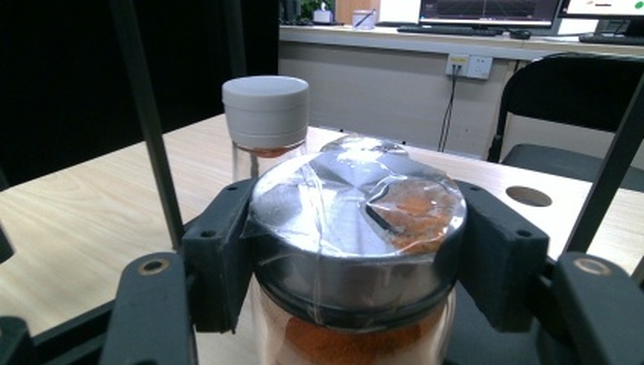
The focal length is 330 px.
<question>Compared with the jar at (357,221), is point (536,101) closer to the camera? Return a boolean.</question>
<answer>false</answer>
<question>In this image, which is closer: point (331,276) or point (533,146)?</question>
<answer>point (331,276)</answer>
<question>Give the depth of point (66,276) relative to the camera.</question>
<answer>roughly 27.8 cm</answer>
